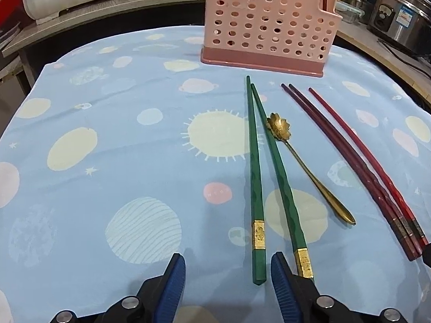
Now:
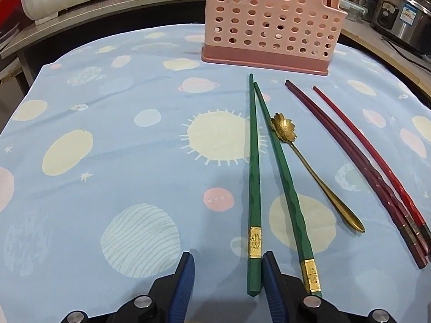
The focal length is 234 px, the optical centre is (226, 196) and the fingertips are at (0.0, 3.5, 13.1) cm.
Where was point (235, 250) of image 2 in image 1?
[233, 239]
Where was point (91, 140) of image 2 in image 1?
[95, 137]
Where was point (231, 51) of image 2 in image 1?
[229, 53]
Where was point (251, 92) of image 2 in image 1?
[248, 93]
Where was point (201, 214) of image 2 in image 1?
[201, 206]
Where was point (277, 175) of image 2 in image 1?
[272, 171]
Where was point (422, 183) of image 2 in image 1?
[414, 180]
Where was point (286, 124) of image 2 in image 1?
[281, 123]
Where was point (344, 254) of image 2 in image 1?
[336, 245]
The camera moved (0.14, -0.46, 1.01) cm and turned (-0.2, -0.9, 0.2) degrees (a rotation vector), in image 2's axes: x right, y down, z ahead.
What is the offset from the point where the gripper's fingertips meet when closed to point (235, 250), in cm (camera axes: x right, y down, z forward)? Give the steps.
Same point in image 1: (233, 239)
Lens distortion: small
Without the rotation = (233, 239) rotated by (0.2, 0.9, -0.2) degrees = (237, 238)
Shift in y = 238 - 250 = -12 px
Pixels from centre = 238 - 196 = 42 px
Depth = (focal length · move down - pixels from centre · move ahead) / shift = (234 · (-0.46) - 42 · 1.01) / (-12) = (-107.64 - 42.42) / (-12) = -150.06 / (-12) = 12.5 cm
Right of the camera = (x - centre x) · depth / focal length = (235 - 226) · 12.5 / 234 = 0.5 cm
Down from the camera = (y - centre y) · depth / focal length = (250 - 196) · 12.5 / 234 = 2.9 cm
Offset = (right, down, depth) - fingertips = (0.5, 2.9, 12.5) - (0.0, 3.5, 13.1) = (0.5, -0.6, -0.6) cm
If I closed now, would that point be between the fingertips? yes
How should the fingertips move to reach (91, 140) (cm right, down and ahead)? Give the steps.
Same point in image 1: (95, 137)
Lens distortion: too large to triangulate
Depth by eye ≈ 17.3 cm
Right of the camera ≈ -11.6 cm
Down from the camera ≈ -4.9 cm
Offset = (right, down, depth) - fingertips = (-11.6, -4.9, 17.3) - (0.0, 3.5, 13.1) = (-11.6, -8.4, 4.2) cm
If I closed now, would that point be between the fingertips? no
